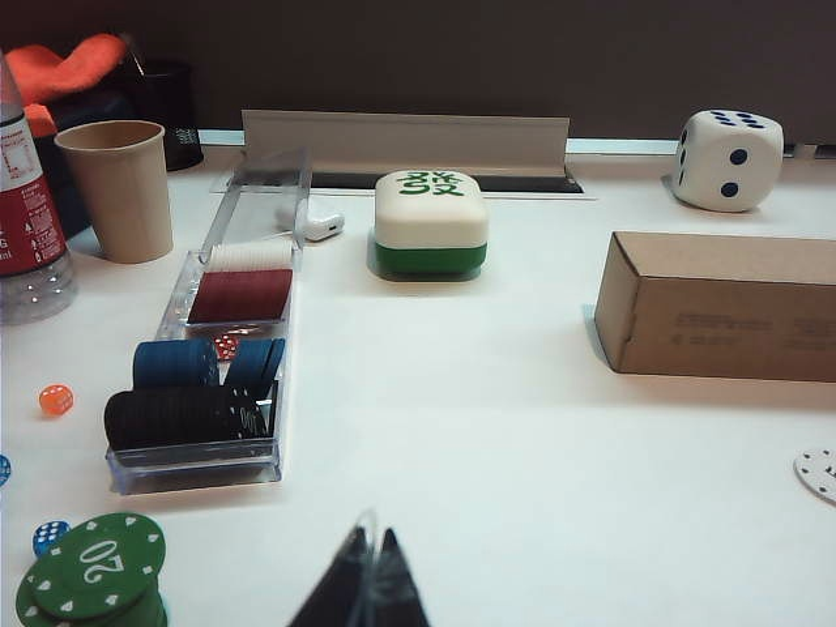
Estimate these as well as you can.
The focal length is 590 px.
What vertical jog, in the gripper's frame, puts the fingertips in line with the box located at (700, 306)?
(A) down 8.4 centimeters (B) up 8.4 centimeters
A
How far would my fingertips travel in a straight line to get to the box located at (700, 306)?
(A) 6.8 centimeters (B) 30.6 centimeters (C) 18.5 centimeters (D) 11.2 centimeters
B
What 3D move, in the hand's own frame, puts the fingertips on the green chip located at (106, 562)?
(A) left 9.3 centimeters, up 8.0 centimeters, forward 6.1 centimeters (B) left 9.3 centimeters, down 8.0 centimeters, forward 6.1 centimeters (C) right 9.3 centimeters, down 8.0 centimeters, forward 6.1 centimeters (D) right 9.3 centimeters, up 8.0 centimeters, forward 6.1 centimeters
B
